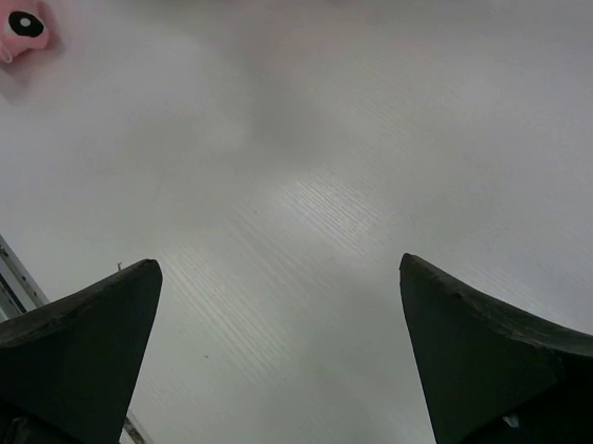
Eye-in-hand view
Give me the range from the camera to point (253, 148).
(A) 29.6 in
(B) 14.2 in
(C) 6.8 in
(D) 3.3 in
B
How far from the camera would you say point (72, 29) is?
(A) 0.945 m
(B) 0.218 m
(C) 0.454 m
C
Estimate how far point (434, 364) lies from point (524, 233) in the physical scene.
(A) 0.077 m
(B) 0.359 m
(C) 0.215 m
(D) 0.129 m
C
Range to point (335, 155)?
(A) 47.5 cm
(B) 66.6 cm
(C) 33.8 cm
C
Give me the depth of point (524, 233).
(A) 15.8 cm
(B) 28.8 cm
B
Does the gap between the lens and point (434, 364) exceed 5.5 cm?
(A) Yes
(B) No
A
